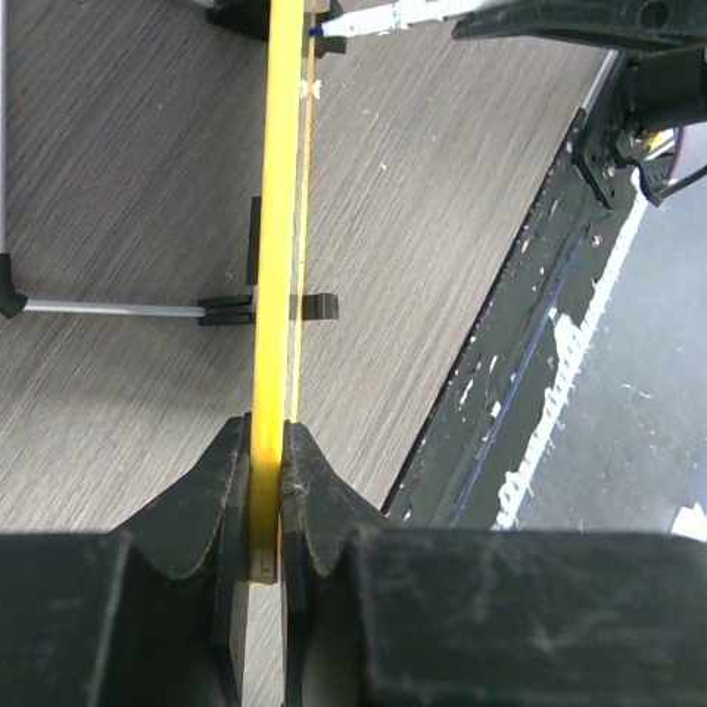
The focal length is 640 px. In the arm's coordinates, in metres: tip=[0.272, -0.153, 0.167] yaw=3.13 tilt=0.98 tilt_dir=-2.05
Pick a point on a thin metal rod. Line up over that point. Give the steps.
Thin metal rod: pixel (40, 305)
Going straight down, the gripper lands at: (64, 387)
Error right in the picture: about -0.010 m
Error up in the picture: about 0.035 m
Picture right, in the arm's axes = (cos(yaw), sin(yaw)) = (cos(3.13), sin(3.13)) = (-1.000, 0.012)
Picture up, in the arm's axes = (-sin(yaw), cos(yaw)) = (-0.012, -1.000)
Move = error right * picture right + error up * picture up = -0.010 * (-1.000, 0.012) + 0.035 * (-0.012, -1.000) = (0.010, -0.035) m
Target = tip + move = (0.272, -0.153) + (0.010, -0.035) = (0.282, -0.188) m
Length of the move = sqrt(0.010^2 + (-0.035)^2) = 0.036 m
Lined up to begin with (within 0.02 m)? 0.036 >= 0.02, so no
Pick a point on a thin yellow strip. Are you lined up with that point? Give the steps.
Thin yellow strip: pixel (287, 36)
Going straight down, the gripper lands at: (64, 387)
Error right in the picture: about -0.013 m (measured parallel to the ground, though from here the point appears right of the landing spot)
Error up in the picture: about 0.078 m
Picture right, in the arm's axes = (cos(yaw), sin(yaw)) = (cos(3.13), sin(3.13)) = (-1.000, 0.012)
Picture up, in the arm's axes = (-sin(yaw), cos(yaw)) = (-0.012, -1.000)
Move = error right * picture right + error up * picture up = -0.013 * (-1.000, 0.012) + 0.078 * (-0.012, -1.000) = (0.012, -0.078) m
Target = tip + move = (0.272, -0.153) + (0.012, -0.078) = (0.284, -0.231) m
Length of the move = sqrt(0.012^2 + (-0.078)^2) = 0.079 m
Lined up (within 0.02 m)? 0.079 >= 0.02, so no
